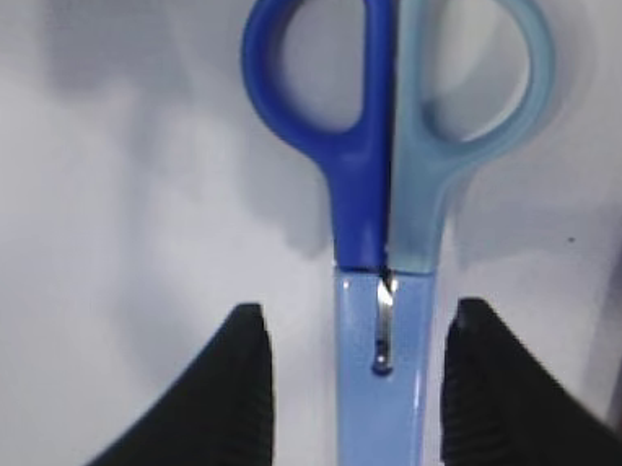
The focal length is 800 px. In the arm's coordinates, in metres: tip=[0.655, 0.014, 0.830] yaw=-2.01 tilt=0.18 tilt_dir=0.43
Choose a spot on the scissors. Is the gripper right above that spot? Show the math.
Scissors: pixel (391, 170)
Where the gripper would land: (366, 262)
Gap right in the picture ~ 0.004 m
Gap up in the picture ~ 0.016 m
Picture right, in the arm's axes = (cos(yaw), sin(yaw)) = (cos(-2.01), sin(-2.01)) = (-0.425, -0.905)
Picture up, in the arm's axes = (-sin(yaw), cos(yaw)) = (0.905, -0.425)
Move = gap right * picture right + gap up * picture up = 0.004 * (-0.425, -0.905) + 0.016 * (0.905, -0.425) = (0.013, -0.010) m
Target = tip + move = (0.655, 0.014) + (0.013, -0.010) = (0.668, 0.004) m
Distance to move = sqrt(0.013**2 + (-0.010)**2) = 0.016 m
Lined up (within 0.02 m)? 0.016 < 0.02, so yes
